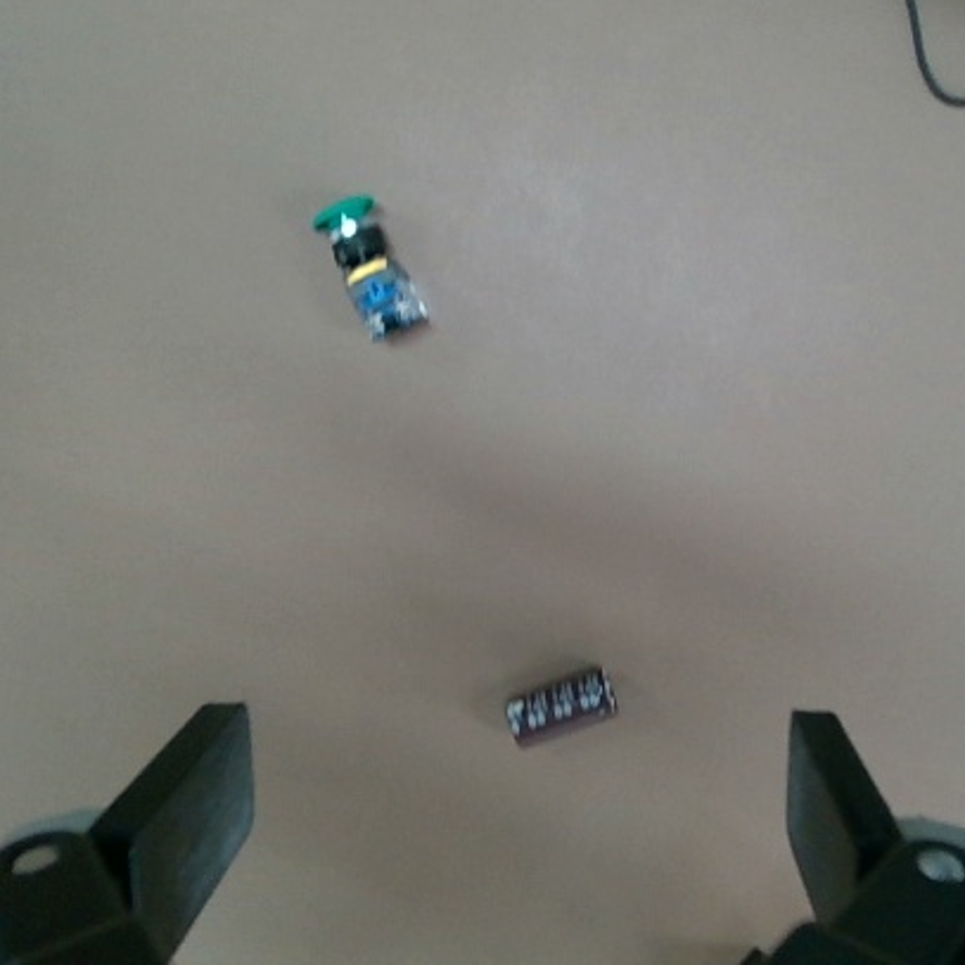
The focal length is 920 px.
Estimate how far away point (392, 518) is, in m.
0.56
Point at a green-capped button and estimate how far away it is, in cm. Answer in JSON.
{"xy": [366, 269], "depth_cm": 51.0}
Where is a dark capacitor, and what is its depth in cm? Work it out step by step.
Pixel: (558, 707)
Opposite edges: (507, 723), (613, 687)
Size in the image = sqrt((613 - 507)**2 + (723 - 687)**2) = 112 px
Real size ~ 6.6 cm
Depth = focal length * real size / size in the image = 920 * 6.6 / 112 = 54.2 cm
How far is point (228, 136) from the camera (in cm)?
54.0
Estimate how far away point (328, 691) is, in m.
0.56
